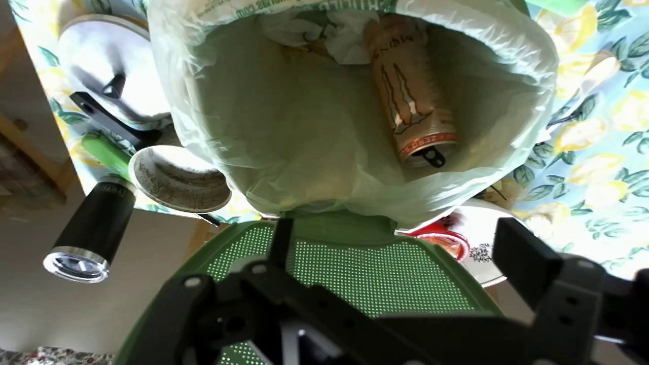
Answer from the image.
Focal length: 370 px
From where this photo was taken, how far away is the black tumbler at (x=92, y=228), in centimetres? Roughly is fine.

62

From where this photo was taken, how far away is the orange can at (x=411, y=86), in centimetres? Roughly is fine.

36

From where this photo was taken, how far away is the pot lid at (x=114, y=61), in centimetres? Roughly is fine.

48

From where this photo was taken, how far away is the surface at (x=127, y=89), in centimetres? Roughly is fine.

51

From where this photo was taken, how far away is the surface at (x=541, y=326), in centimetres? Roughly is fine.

8

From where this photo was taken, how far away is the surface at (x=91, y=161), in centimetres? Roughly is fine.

67

